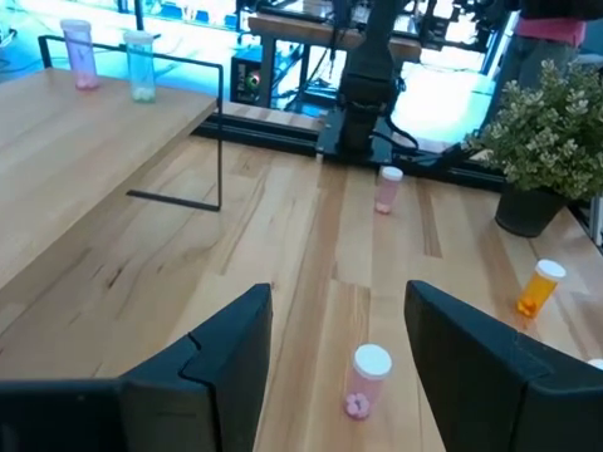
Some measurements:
Input: What is the Euclidean distance from the gripper fingertips to the pink bottle at (369, 376), in cm? Tell me briefly.
Output: Right now, the pink bottle at (369, 376) is 19.3 centimetres from the gripper tips.
